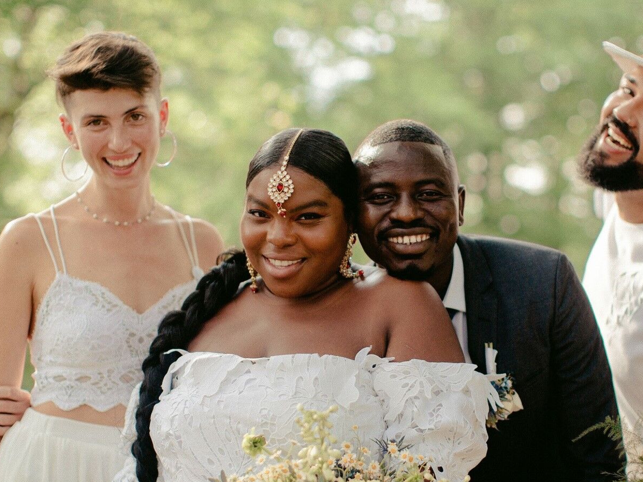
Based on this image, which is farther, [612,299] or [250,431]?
[612,299]

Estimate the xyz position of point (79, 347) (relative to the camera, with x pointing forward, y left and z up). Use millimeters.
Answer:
(3989, 968, -427)

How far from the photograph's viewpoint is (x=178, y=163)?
15903mm

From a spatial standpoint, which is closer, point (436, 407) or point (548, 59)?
point (436, 407)

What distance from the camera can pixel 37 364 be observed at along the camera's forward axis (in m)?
4.17

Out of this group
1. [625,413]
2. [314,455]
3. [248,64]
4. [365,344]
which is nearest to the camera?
[314,455]

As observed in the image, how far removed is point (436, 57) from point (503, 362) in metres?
14.1

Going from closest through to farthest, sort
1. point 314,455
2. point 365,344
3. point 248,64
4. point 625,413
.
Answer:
point 314,455 < point 365,344 < point 625,413 < point 248,64

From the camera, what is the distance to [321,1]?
16558 mm

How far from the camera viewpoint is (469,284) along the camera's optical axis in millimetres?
3609

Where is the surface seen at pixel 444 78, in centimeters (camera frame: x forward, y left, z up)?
(1598, -197, 261)

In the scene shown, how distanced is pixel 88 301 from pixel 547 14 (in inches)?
532

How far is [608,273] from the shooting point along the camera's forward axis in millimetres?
4657

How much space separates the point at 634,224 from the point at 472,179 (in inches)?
499

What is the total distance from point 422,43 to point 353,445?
47.6 feet

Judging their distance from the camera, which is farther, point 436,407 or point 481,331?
point 481,331

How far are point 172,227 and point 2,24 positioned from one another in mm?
8342

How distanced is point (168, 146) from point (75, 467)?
11.0m

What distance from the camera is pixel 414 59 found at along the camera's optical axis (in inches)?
644

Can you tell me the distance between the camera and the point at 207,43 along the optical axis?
47.2 ft

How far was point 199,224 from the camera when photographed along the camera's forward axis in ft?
14.9

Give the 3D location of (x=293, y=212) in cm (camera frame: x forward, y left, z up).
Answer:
(307, 9, 9)

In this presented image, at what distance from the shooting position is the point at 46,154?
635 inches
